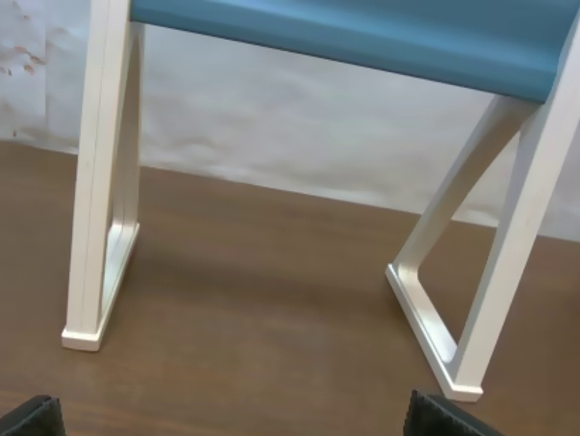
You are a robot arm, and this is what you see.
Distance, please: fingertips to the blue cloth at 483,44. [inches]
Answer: 11.1 inches.
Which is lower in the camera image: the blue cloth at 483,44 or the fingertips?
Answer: The fingertips.
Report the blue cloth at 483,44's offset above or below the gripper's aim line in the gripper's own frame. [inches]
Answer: 2.2 inches up.
